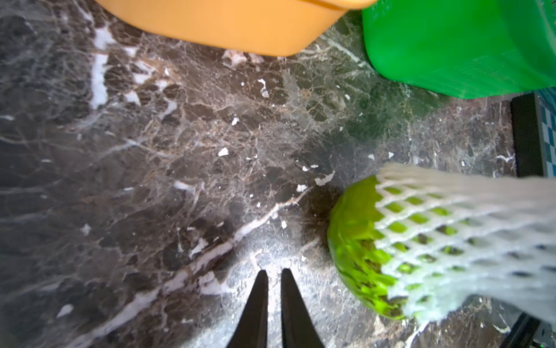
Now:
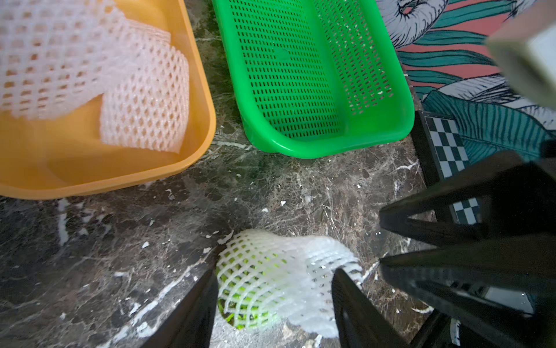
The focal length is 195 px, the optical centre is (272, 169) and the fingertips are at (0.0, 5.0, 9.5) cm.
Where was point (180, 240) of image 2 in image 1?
[270, 161]
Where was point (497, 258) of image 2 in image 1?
out of view
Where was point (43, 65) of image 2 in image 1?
out of view
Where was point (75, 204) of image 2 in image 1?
[124, 45]
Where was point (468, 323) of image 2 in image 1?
out of view
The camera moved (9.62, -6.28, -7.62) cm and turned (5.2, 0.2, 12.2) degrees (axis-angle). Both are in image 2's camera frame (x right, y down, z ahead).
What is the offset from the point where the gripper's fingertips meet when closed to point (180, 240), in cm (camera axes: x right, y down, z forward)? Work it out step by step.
Match in image 1: (270, 161)
Lens distortion: small
With the camera's turn undone = (270, 161) rotated by (-5.2, -0.2, -12.2) degrees = (270, 179)
Parallax in x = 270 - 180 = 90 px
Pixels from centre = 270 - 272 = -2 px
Depth = (focal length * move right - pixels from centre * move ahead) / parallax = (195 * 9.62 - (-2) * (-7.62)) / 90 = (1875.9 - 15.24) / 90 = 1860.66 / 90 = 20.7 cm
Right of the camera: about -9.8 cm
Down from the camera: about 7.1 cm
Offset = (right, down, depth) - fingertips = (-9.8, 7.1, 20.7) - (0.0, 5.0, 9.5) = (-9.8, 2.1, 11.2) cm
Between the fingers? no
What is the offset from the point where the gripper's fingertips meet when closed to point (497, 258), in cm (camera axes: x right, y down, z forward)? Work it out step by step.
Match in image 1: out of view, so can't triangulate
Estimated depth: about 7.9 cm
Right of the camera: about 9.1 cm
Down from the camera: about 3.4 cm
Offset = (right, down, depth) - fingertips = (9.1, 3.4, 7.9) - (0.0, 5.0, 9.5) = (9.1, -1.6, -1.6) cm
Between the fingers? no
